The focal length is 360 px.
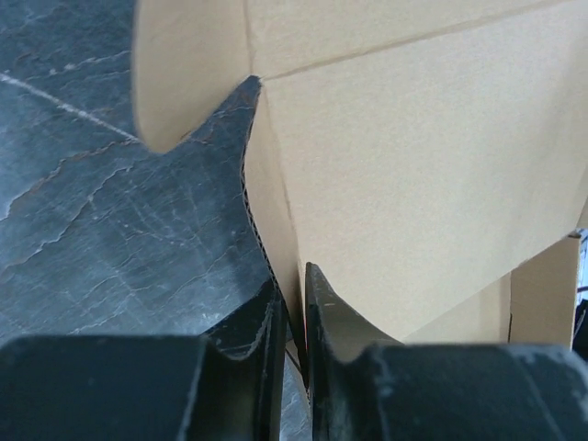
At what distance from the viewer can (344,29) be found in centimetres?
18.3

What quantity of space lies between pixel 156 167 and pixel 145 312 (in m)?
0.082

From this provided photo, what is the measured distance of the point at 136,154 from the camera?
184 mm

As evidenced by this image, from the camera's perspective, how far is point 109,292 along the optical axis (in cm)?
18.9

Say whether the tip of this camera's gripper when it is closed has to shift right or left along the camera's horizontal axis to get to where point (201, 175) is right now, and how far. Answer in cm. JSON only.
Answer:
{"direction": "left", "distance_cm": 5.4}

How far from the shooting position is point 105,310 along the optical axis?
7.47 inches

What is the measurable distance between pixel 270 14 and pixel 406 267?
0.165 metres

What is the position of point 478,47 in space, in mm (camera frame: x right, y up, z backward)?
(108, 105, -215)

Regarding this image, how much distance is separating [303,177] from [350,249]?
0.169 ft

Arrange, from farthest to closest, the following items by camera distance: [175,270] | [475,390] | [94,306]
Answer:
[175,270]
[94,306]
[475,390]

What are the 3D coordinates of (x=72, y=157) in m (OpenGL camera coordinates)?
(-0.106, 0.030, -0.167)

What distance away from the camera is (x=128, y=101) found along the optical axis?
17.7 cm

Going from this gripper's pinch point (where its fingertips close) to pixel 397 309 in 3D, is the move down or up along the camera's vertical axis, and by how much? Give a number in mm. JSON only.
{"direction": "down", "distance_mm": 39}

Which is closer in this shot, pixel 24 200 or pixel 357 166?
pixel 24 200

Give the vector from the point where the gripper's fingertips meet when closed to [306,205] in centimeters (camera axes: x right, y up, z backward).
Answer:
(0.6, 2.8, -5.3)

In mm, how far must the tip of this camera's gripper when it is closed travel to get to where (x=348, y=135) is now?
93

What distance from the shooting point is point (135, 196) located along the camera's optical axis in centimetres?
18.8

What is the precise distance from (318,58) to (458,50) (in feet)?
0.301

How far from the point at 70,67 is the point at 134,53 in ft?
0.096

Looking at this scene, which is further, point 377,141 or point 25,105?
point 377,141

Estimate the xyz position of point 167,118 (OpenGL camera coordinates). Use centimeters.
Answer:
(-6.9, 5.4, -18.9)

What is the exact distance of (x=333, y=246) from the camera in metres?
0.211

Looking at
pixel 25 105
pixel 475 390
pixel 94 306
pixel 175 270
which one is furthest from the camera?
pixel 175 270

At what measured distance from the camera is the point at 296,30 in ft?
0.557

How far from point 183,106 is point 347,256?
124 millimetres

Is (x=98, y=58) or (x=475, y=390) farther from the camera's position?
(x=98, y=58)

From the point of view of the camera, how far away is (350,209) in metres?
0.210
